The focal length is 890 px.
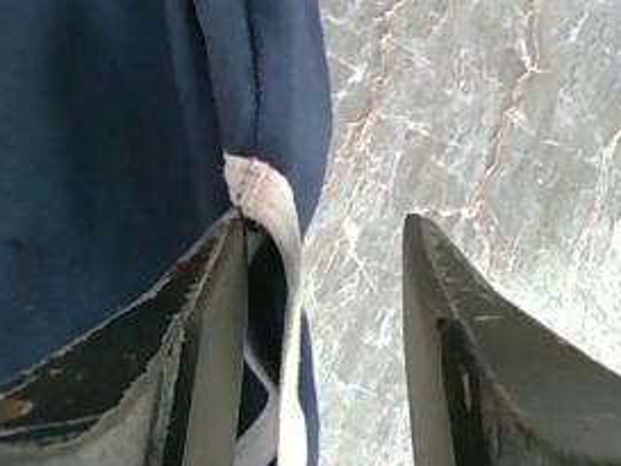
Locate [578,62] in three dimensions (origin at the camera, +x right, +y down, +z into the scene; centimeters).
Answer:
(8.6, -5.5, 27.9)

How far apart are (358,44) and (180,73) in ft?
0.22

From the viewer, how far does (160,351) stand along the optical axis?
0.09 meters

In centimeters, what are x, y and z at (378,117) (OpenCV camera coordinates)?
(1.8, -3.1, 23.3)

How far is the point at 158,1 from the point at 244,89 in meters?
0.05

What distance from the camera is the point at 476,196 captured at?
0.25 m

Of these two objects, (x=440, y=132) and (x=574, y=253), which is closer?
(x=440, y=132)

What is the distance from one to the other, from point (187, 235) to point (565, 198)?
0.13 metres

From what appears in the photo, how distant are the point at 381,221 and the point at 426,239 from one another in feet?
0.34

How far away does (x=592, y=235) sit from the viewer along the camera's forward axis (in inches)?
11.12

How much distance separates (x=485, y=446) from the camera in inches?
2.75

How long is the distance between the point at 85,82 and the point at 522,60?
138 mm

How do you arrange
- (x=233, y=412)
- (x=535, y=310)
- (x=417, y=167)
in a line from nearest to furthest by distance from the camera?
1. (x=233, y=412)
2. (x=417, y=167)
3. (x=535, y=310)

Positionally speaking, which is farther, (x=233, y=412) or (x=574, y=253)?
(x=574, y=253)

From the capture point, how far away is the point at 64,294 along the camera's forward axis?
18.3cm

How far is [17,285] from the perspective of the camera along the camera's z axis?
177 mm

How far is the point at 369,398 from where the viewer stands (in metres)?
0.23

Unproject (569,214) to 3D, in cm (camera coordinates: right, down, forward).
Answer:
(8.1, -0.6, 27.7)

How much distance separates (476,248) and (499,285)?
14mm

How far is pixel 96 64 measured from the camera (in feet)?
0.60

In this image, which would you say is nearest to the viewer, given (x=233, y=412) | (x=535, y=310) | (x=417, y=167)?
(x=233, y=412)

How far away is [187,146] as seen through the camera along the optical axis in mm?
190
